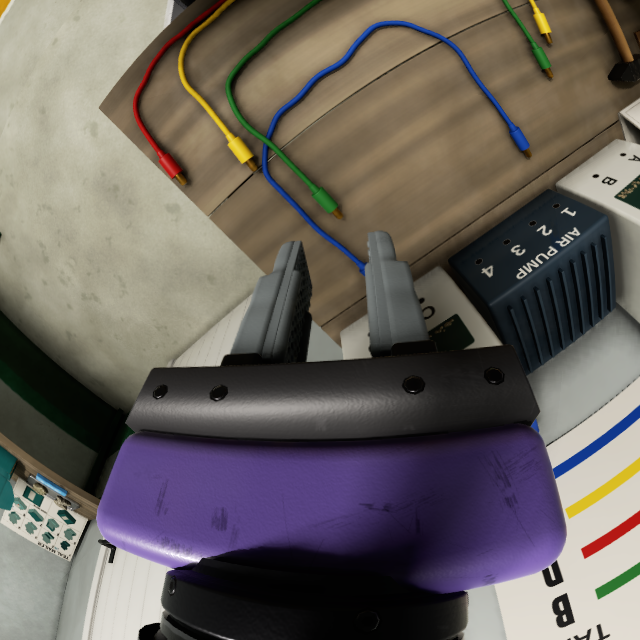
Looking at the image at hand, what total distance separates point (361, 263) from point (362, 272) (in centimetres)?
1.1

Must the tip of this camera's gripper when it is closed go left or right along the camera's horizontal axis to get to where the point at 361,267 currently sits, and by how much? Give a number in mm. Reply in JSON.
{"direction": "right", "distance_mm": 39}

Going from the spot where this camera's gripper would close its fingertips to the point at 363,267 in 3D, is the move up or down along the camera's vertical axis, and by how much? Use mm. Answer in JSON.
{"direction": "up", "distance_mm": 31}

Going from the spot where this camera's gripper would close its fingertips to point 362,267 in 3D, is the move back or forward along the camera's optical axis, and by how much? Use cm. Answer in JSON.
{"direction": "forward", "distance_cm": 20.2}

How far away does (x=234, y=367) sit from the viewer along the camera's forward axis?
7.3 cm

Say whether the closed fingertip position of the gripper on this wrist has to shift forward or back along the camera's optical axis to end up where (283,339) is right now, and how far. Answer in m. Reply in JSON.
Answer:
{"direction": "back", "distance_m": 0.055}

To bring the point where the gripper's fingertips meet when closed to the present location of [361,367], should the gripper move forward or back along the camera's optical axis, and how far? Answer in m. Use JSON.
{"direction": "back", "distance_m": 0.084}

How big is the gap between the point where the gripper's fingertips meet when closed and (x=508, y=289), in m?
0.207

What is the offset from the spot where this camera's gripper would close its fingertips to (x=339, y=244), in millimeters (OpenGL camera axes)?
(13, 55, -190)

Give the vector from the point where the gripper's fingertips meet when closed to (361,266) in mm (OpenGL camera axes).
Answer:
(39, 32, -202)

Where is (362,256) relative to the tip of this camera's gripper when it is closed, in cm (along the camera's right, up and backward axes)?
(4.1, 4.5, -20.7)

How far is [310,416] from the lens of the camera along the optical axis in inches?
2.34

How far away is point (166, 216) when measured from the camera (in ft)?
3.632

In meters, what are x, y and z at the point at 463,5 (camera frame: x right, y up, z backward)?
(0.153, 0.336, -0.183)

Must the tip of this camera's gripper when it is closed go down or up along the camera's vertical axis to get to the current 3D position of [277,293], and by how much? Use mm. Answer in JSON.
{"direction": "down", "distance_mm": 19}

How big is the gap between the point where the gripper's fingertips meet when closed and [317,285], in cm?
22.7

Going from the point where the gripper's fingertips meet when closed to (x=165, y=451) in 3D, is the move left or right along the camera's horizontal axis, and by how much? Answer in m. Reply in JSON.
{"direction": "left", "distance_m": 0.042}

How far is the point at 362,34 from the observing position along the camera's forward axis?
211 millimetres
